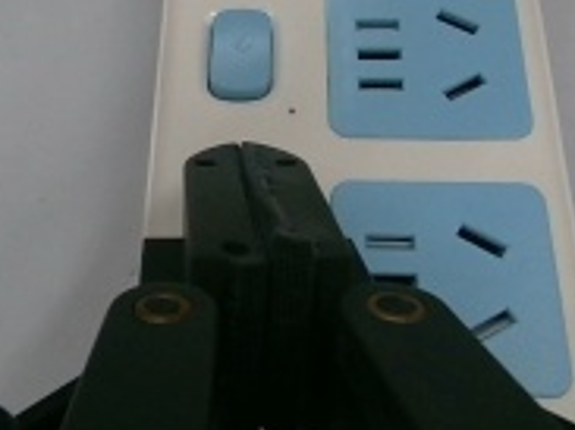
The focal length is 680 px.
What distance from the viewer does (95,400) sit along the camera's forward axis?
0.059 m

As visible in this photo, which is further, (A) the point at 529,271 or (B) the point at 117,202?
(B) the point at 117,202

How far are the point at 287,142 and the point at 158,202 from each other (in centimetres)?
2.8

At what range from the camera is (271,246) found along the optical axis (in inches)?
3.13

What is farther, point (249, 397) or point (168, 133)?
point (168, 133)

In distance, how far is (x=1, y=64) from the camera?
15.7cm

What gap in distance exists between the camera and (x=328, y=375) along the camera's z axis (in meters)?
0.081

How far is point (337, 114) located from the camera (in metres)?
0.122

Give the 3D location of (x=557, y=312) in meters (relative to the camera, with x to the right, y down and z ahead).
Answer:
(0.041, 0.015, 0.111)

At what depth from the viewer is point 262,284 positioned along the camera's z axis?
3.10 inches

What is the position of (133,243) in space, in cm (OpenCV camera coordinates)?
(-3.3, 0.6, 14.2)

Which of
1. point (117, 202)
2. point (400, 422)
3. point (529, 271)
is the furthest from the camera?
point (117, 202)

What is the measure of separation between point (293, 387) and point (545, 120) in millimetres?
70

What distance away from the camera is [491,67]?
126 millimetres

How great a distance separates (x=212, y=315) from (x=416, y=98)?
0.068 m

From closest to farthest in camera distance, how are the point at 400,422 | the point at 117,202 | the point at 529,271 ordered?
the point at 400,422
the point at 529,271
the point at 117,202

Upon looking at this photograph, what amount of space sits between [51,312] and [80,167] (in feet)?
0.109

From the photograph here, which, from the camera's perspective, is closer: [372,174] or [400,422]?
[400,422]

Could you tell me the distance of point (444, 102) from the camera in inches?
4.86

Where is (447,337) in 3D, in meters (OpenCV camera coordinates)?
(0.016, 0.012, 0.073)

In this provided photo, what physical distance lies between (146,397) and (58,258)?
8.8cm

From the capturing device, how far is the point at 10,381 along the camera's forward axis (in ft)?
0.429

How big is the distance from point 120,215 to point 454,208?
69 mm
